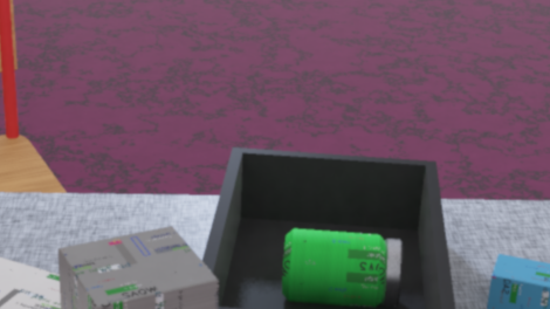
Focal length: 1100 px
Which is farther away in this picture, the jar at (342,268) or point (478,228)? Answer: point (478,228)
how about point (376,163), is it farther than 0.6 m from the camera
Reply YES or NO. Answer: YES
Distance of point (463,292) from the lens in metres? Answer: 0.999
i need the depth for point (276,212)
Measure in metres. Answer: 1.099
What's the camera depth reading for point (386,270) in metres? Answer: 0.929
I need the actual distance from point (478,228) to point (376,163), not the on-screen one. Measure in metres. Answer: 0.132
